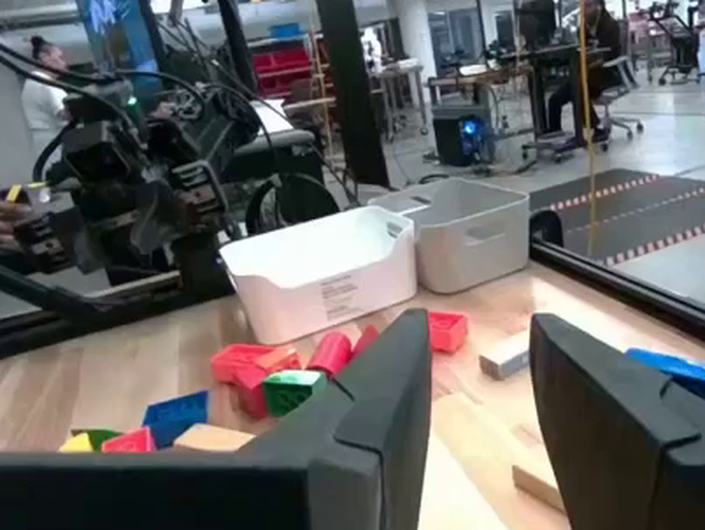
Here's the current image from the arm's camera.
Is the red block at (446, 322) at a distance of less than 40 inches from the tips of the gripper fingers?
A. Yes B. No
-> A.
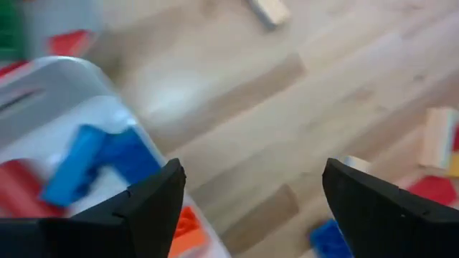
Is the orange block at (190, 236) at a distance of less than 9.5 inches from the tips of the gripper fingers?
A. No B. Yes
-> B.
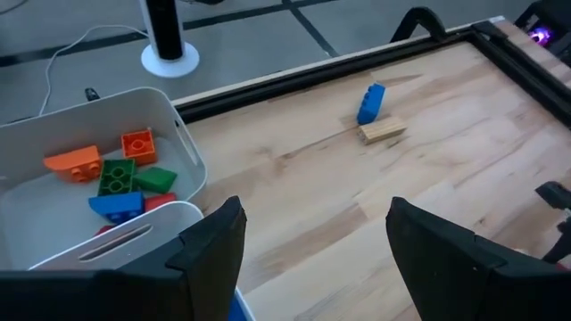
Is the green block at (155, 179) at a distance of less than 4 inches from the tips of the gripper fingers?
A. No B. Yes
-> A.
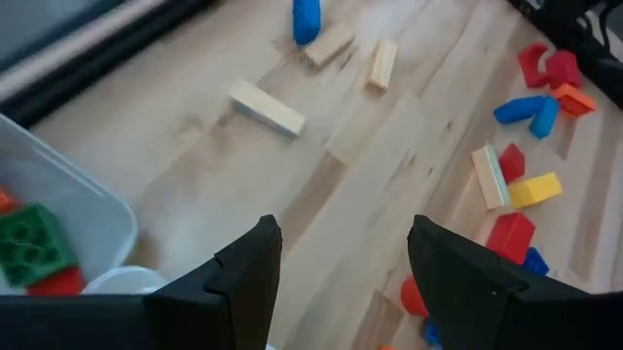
Is the green block at (35, 252) at a distance of less than 13 inches from the tips of the gripper fingers?
A. No B. Yes
-> B.
